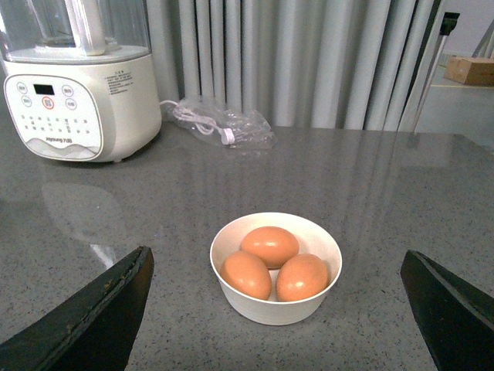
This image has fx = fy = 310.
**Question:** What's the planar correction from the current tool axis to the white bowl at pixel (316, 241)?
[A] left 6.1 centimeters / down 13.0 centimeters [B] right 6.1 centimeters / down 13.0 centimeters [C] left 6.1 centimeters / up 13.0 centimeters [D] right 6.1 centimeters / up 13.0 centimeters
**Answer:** [B] right 6.1 centimeters / down 13.0 centimeters

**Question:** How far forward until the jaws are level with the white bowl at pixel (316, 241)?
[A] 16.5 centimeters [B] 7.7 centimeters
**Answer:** [A] 16.5 centimeters

